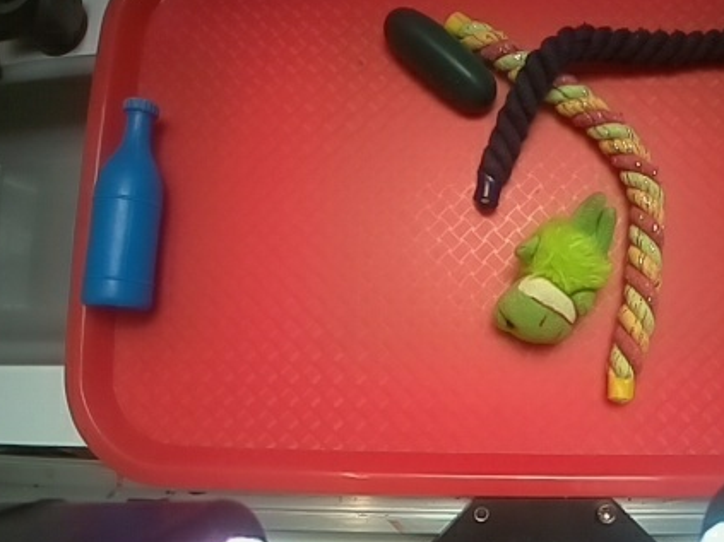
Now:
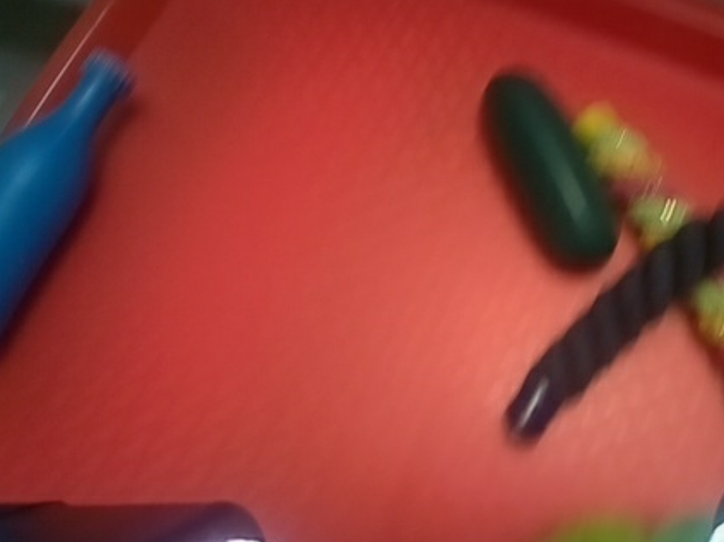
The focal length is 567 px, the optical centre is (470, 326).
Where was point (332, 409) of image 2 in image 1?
[378, 242]
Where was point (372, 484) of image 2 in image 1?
[419, 271]
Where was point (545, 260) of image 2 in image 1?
[459, 113]
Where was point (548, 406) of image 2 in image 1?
[496, 186]
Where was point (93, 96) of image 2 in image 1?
[142, 123]
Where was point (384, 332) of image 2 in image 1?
[387, 189]
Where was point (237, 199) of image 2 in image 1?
[261, 152]
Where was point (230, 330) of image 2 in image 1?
[297, 226]
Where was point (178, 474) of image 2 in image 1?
[307, 316]
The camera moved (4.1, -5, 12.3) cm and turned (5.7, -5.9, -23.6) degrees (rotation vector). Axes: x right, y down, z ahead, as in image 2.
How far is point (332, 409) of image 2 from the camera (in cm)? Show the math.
Same point in image 1: (378, 242)
Lens distortion: small
Corrected for the turn = (378, 242) rotated by (-5.7, 5.9, 23.6) degrees = (465, 281)
Parallax in x = 465 - 332 = 133 px
Pixels from centre = 465 - 470 = -5 px
Depth = (focal length × move right - pixels from centre × move ahead) / parallax = (567 × 4.1 - (-5) × 12.3) / 133 = (2324.7 - (-61.5)) / 133 = 2386.2 / 133 = 17.9 cm
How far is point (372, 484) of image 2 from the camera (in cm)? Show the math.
Same point in image 1: (419, 271)
Lens distortion: small
Corrected for the turn = (419, 271) rotated by (-5.7, 5.9, 23.6) degrees = (491, 322)
Parallax in y = 322 - 484 = -162 px
Pixels from centre = 322 - 326 = -4 px
Depth = (focal length × move down - pixels from centre × move ahead) / parallax = (567 × (-5) - (-4) × 12.3) / (-162) = (-2835 - (-49.2)) / (-162) = -2785.8 / (-162) = 17.2 cm
